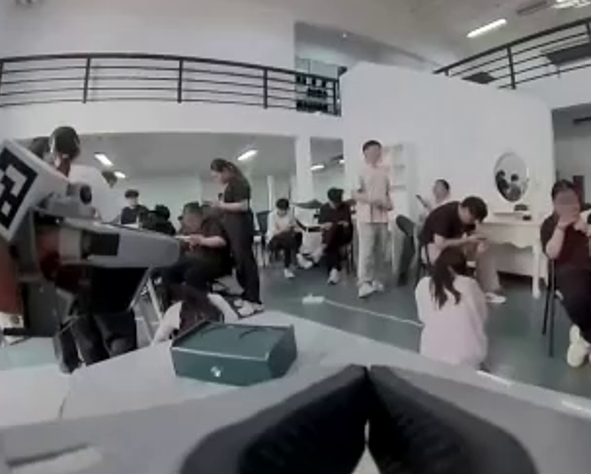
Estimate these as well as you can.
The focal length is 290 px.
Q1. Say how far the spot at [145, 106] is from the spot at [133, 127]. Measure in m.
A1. 0.40 meters.

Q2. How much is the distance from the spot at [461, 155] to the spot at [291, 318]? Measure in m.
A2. 3.50 meters.

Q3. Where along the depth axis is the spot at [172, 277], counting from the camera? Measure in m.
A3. 2.96 meters.

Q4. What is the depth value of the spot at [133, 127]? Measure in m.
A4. 4.60 meters.

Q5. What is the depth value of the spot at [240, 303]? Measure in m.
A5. 3.33 meters.

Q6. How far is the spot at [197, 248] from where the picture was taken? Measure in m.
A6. 3.14 meters.

